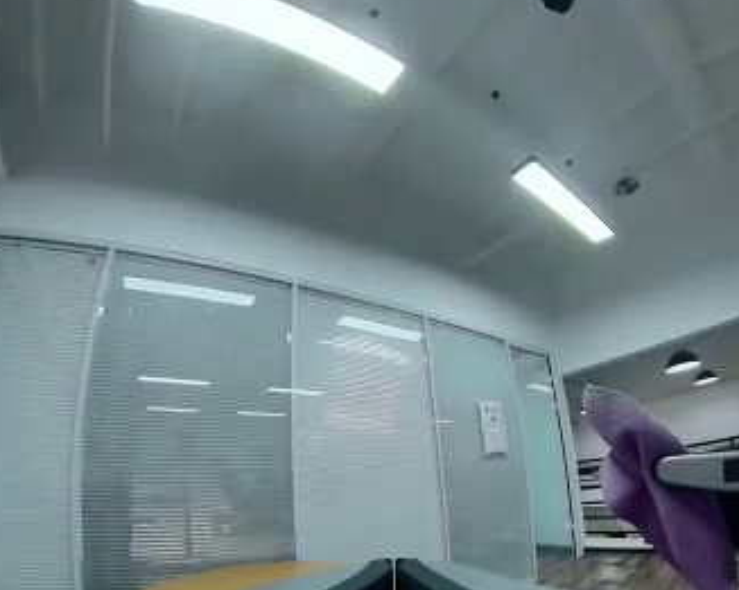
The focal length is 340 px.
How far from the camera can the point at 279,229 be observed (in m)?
2.355

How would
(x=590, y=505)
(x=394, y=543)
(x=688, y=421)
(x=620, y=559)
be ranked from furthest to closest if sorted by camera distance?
(x=688, y=421), (x=590, y=505), (x=620, y=559), (x=394, y=543)

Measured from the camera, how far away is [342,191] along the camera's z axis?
2873mm

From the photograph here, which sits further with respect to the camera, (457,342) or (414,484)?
(457,342)

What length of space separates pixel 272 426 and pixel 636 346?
140.62 inches

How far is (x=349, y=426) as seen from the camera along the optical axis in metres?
1.948

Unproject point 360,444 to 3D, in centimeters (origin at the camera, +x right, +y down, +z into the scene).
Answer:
(-6.2, 89.7, 192.7)

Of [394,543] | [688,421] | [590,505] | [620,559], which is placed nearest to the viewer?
[394,543]

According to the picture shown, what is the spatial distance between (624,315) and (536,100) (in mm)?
2360

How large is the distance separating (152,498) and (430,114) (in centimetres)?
300.6

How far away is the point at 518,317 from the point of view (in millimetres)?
3589

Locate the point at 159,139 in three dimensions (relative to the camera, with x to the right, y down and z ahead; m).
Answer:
(-1.398, -1.124, 2.166)

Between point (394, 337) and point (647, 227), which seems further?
point (647, 227)

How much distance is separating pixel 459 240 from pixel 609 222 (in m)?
1.442

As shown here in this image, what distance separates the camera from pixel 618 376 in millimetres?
4356

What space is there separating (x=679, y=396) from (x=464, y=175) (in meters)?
5.396

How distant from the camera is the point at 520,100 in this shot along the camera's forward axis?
2538mm

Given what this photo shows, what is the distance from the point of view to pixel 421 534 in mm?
1822

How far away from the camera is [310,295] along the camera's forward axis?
225.2 centimetres

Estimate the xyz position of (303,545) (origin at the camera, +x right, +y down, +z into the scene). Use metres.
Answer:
(-0.371, 1.295, 1.455)

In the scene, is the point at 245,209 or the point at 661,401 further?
the point at 661,401

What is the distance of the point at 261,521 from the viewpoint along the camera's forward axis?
1.435 metres

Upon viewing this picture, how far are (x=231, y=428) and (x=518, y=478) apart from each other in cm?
243.8
